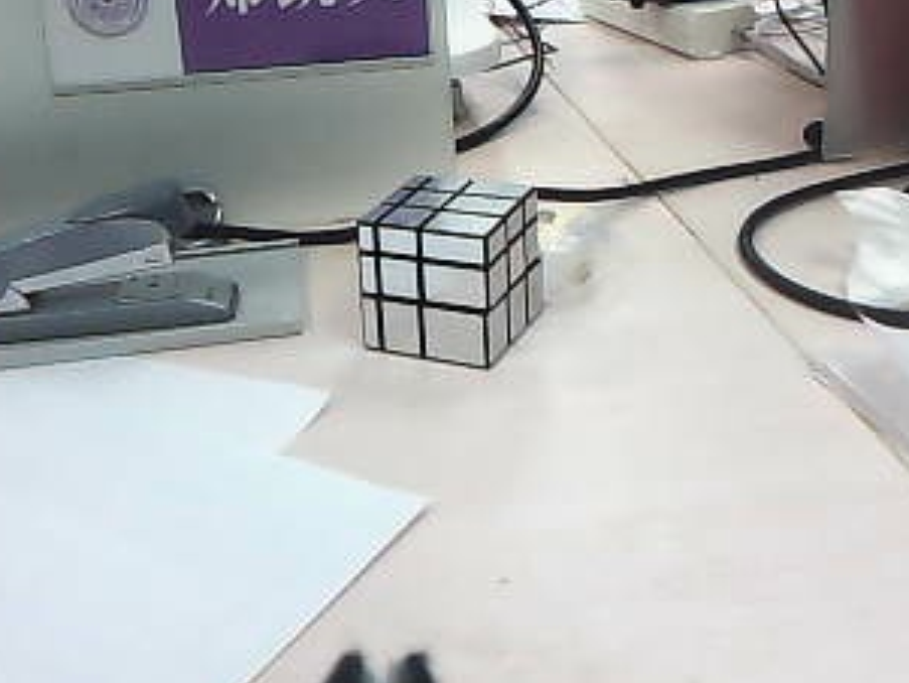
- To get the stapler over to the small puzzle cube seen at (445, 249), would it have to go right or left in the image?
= right
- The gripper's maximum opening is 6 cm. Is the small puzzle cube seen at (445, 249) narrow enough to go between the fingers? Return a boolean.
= False
